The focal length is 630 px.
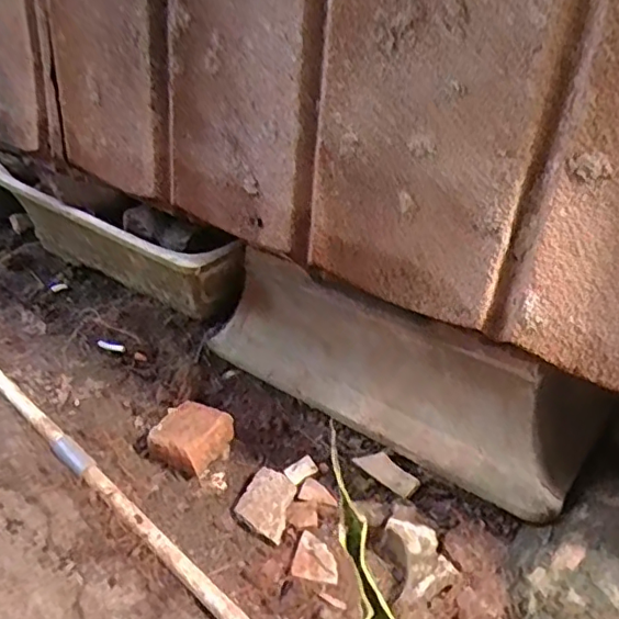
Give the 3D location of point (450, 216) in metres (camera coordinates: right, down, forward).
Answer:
(0.115, -0.076, 0.514)

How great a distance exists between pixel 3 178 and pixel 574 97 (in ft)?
3.914

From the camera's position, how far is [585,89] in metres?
0.421

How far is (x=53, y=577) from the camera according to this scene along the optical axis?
71.7 cm

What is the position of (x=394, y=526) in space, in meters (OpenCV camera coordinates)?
(0.094, 0.241, 0.696)

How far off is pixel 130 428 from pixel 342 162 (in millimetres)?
533

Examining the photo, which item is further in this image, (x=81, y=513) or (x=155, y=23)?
(x=81, y=513)

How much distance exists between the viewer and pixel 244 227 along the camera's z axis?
67.8 cm

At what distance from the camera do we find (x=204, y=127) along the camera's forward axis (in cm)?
65.7

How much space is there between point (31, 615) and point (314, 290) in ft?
1.649

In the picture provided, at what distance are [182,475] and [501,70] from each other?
0.615 metres

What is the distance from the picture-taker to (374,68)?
49.5 centimetres

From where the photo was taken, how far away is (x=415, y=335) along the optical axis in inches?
28.93

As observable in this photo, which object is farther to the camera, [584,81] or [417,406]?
[417,406]

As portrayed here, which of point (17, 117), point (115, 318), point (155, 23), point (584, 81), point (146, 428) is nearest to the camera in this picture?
point (584, 81)

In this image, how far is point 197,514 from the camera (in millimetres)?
779

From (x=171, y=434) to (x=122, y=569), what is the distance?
0.576 feet

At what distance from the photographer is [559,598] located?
62.2 cm

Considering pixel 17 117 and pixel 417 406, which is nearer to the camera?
pixel 417 406

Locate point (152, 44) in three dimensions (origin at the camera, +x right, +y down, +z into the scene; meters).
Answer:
(-0.169, -0.284, 0.672)

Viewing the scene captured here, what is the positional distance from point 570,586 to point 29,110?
3.097ft

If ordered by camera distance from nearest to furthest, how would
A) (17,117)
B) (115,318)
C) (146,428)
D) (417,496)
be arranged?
(417,496), (146,428), (17,117), (115,318)

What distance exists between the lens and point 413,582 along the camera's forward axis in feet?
2.182
